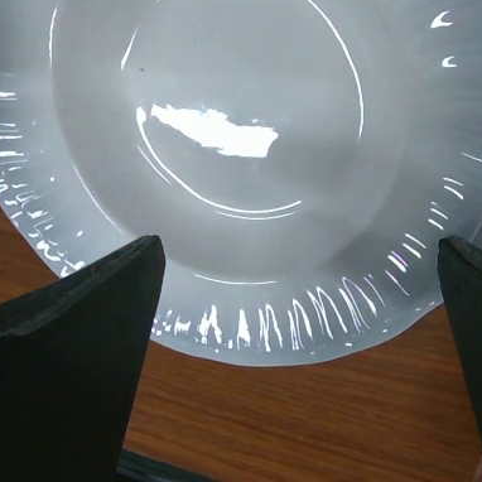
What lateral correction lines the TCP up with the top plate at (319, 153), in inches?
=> right 0.3 in
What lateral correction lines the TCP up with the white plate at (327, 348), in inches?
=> right 0.4 in
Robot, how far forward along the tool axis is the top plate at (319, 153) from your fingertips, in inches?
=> 1.7 in
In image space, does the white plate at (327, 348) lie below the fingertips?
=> yes
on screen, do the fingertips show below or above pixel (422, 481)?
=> above
